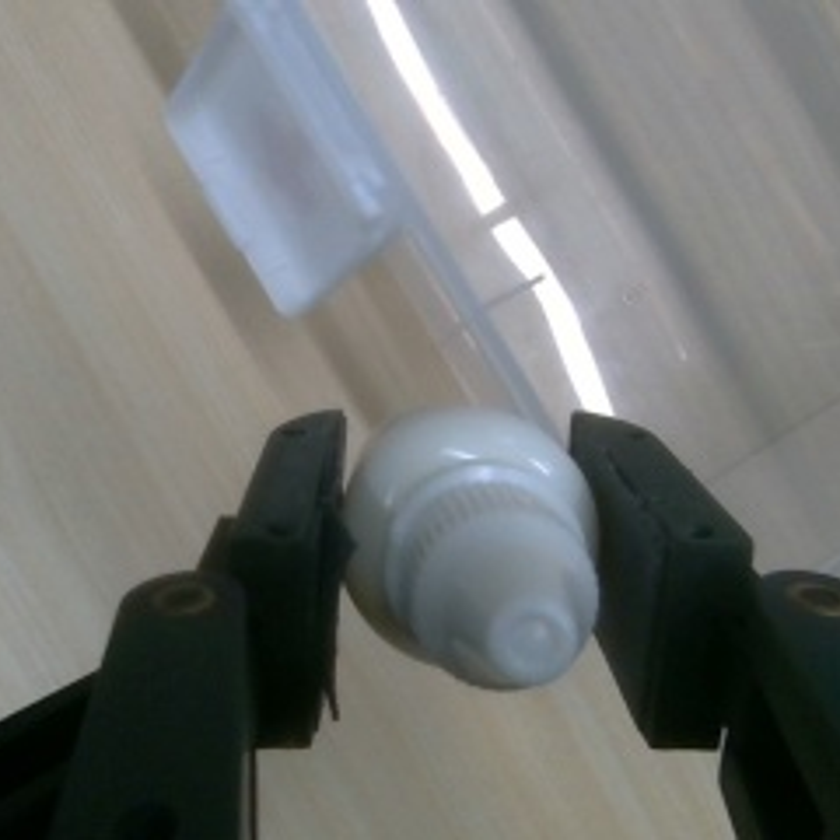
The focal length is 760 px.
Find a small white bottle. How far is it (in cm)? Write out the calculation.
Pixel: (470, 512)
Edge pixels: (358, 549), (593, 549)
Size in pixels = 593 − 358 = 235 px
Physical size ≈ 2.6 cm
Depth = focal length × physical size / size in pixels = 760 × 2.6 / 235 = 8.4 cm
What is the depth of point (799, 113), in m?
0.27
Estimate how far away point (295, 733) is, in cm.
7.6
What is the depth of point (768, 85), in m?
0.27
